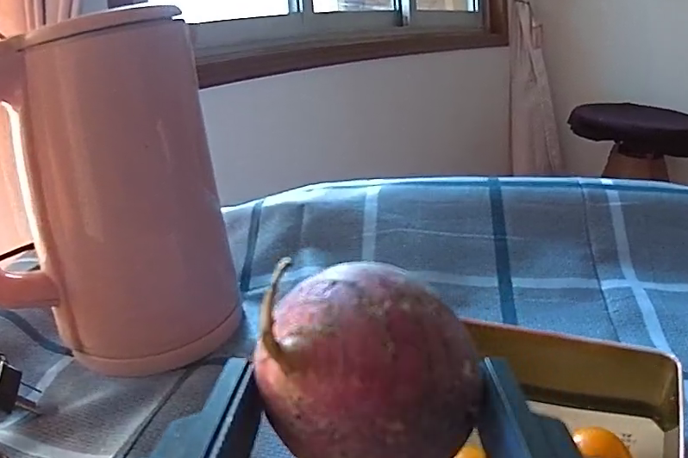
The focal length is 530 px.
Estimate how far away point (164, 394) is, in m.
0.29
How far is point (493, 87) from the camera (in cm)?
225.7
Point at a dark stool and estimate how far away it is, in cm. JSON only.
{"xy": [641, 136], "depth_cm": 182.2}
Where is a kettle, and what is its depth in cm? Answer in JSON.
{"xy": [139, 280], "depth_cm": 30.8}
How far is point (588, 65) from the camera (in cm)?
233.3
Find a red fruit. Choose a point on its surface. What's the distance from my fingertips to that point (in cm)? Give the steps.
Where the fingertips would meet: pixel (364, 374), depth ~ 13.1 cm
Red fruit: pixel (369, 373), depth ~ 9.3 cm
Ahead = object depth - fingertip depth = 9.3 - 13.1 = -3.8 cm
Right of the fingertips ~ 0.1 cm
Down from the fingertips ~ -1.0 cm
Straight-line distance = sqrt(ahead**2 + right**2 + down**2) = sqrt((-3.8)**2 + 0.1**2 + (-1.0)**2) = 3.9 cm
